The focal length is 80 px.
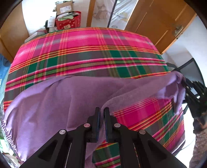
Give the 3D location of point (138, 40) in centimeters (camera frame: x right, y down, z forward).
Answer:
(19.8, -27.5, 35.6)

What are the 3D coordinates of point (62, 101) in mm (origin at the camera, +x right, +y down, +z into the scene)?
(-86, 26, 149)

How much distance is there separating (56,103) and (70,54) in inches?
6.69

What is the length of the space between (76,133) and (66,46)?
291 mm

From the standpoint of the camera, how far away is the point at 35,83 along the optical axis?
0.18 metres

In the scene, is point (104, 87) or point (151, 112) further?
point (151, 112)

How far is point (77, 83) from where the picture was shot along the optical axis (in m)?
0.16

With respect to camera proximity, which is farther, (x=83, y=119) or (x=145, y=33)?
(x=145, y=33)

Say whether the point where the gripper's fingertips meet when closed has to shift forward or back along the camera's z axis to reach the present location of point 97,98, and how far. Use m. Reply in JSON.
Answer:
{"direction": "forward", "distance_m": 0.035}

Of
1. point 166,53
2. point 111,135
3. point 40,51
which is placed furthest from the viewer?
point 166,53

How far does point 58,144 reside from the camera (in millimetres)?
46

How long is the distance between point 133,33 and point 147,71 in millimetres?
292

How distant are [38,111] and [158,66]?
475 millimetres

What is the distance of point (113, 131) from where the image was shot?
0.07 metres

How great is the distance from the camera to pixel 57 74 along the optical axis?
0.20 metres

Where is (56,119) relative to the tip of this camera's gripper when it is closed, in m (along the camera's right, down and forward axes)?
(-0.097, 0.029, 0.005)

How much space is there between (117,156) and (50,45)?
1.443 feet

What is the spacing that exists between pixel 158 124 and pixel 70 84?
299 millimetres

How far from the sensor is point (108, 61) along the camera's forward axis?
25.1 cm

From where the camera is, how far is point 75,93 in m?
0.15

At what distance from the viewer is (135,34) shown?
37.4 cm

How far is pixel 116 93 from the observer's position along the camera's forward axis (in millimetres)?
173

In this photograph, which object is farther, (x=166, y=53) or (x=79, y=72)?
(x=166, y=53)

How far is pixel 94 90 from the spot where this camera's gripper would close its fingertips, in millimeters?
52

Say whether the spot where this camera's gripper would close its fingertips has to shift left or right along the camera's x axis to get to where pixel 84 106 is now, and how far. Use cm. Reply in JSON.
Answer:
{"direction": "left", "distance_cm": 3.6}

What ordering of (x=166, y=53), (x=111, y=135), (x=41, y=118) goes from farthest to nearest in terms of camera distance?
1. (x=166, y=53)
2. (x=41, y=118)
3. (x=111, y=135)

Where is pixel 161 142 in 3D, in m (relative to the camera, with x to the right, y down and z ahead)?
(0.218, 0.200, 0.187)
